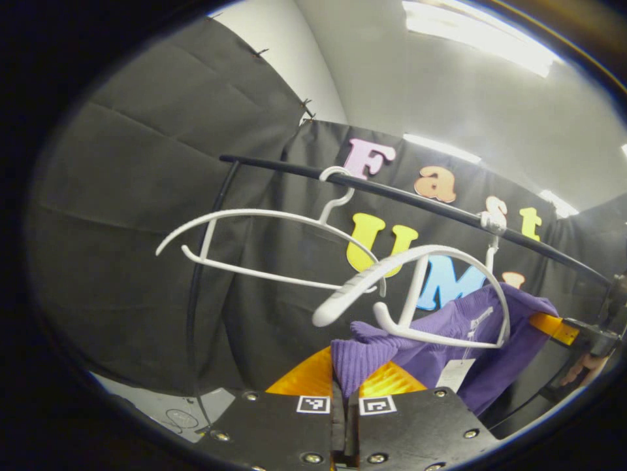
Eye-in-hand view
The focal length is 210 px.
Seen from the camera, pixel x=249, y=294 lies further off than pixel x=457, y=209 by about 69.3 cm.
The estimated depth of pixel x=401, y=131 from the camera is 253.8 cm.
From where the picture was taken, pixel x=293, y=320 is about 87.9 cm away.
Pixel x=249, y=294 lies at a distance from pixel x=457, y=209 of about 93.9 cm.
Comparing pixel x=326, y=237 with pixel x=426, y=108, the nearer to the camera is pixel x=326, y=237.
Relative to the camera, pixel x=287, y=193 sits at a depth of 107.9 cm.
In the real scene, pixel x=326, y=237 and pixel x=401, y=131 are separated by 261.4 cm, point to point.
